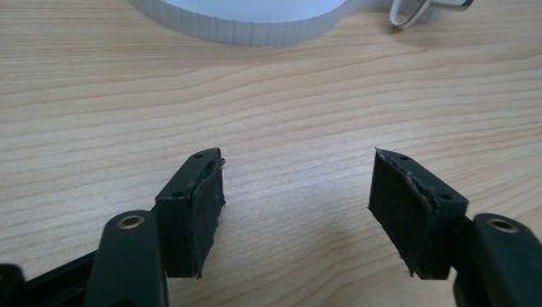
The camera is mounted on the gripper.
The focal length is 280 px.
[request] Which one is closer up, pixel [389, 92] or pixel [476, 68]? Reply in plain English.
[reply] pixel [389, 92]
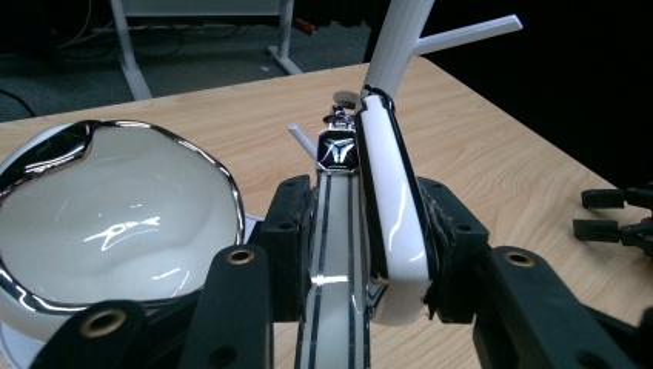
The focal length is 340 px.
[request] Which one is closer up, pixel [157, 202] or pixel [82, 100]? Reply in plain English.
[reply] pixel [157, 202]
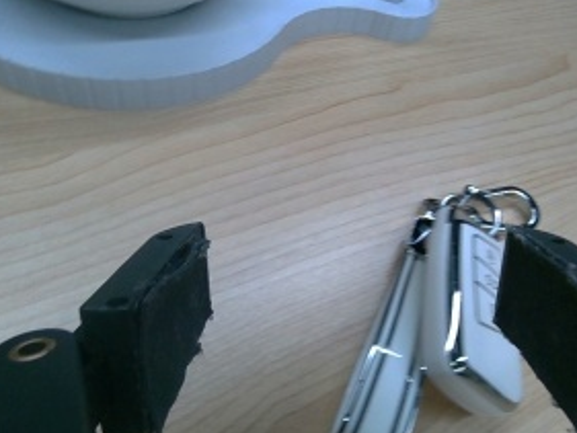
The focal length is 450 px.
[request] Which one is closer up, pixel [563, 427] or pixel [40, 29]? Reply in plain English.
[reply] pixel [563, 427]
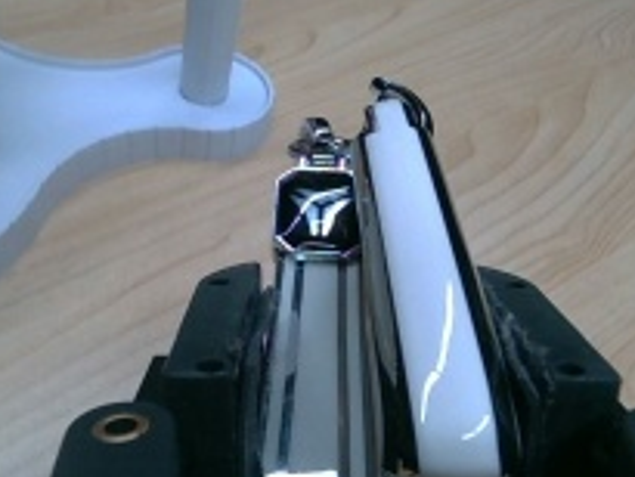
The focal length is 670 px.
[request] Which one is closer up, pixel [425, 63] or pixel [125, 283]? Reply in plain English.
[reply] pixel [125, 283]
